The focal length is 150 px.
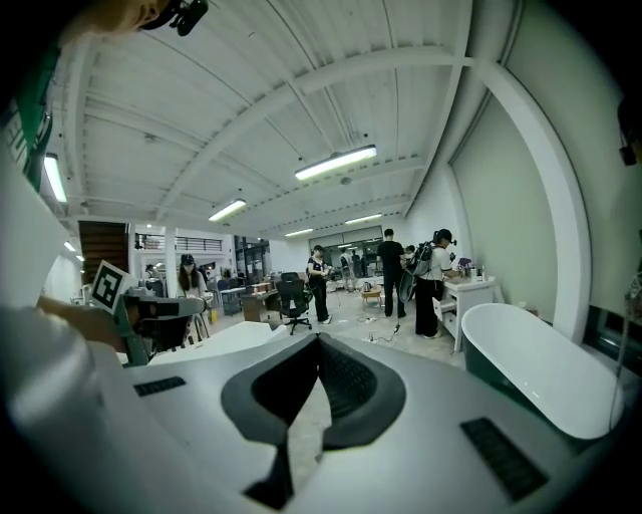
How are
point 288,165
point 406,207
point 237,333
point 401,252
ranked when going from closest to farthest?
1. point 237,333
2. point 288,165
3. point 401,252
4. point 406,207

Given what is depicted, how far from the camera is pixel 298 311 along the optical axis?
2684 millimetres

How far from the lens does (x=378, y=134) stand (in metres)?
1.677

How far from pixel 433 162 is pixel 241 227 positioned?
5135 mm

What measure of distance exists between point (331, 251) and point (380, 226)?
5.829 ft

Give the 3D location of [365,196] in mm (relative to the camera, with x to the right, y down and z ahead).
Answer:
(1261, -1746, 3857)

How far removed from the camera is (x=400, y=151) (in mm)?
2025

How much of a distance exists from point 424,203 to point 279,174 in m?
3.246

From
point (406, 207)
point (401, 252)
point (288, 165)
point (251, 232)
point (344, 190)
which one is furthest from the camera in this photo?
point (251, 232)

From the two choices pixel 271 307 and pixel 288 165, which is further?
pixel 271 307

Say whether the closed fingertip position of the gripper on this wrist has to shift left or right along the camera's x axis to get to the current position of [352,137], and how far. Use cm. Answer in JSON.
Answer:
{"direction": "right", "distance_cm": 46.9}

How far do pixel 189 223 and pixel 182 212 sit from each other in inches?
25.53

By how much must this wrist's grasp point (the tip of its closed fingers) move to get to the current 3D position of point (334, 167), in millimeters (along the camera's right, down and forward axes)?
(222, -1368, 1832)

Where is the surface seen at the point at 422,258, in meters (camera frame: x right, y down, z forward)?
(1.252, -0.023, 1.632)

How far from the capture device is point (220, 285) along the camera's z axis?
4734 millimetres

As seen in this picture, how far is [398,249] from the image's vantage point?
2.629 meters

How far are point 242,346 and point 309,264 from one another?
206.5 cm

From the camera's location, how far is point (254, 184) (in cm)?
260.8

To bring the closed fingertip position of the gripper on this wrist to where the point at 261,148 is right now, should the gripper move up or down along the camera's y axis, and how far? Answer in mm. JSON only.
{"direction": "up", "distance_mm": 1604}

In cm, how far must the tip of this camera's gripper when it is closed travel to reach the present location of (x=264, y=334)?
160.0

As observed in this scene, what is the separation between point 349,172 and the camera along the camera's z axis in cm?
261.1

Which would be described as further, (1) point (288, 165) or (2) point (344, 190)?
(2) point (344, 190)

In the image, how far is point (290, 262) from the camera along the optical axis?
5.023 m

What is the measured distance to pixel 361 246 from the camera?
4.710m

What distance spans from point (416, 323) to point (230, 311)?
4823 mm

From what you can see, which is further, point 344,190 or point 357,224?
point 357,224

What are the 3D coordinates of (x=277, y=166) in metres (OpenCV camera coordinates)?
(-0.685, -1.543, 2.207)
